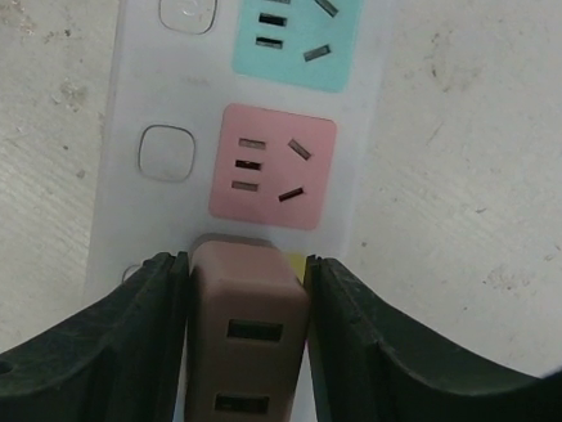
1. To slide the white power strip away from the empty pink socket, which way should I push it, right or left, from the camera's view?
left
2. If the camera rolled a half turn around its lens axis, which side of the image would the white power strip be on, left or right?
right
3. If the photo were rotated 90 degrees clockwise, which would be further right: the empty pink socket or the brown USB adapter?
the empty pink socket
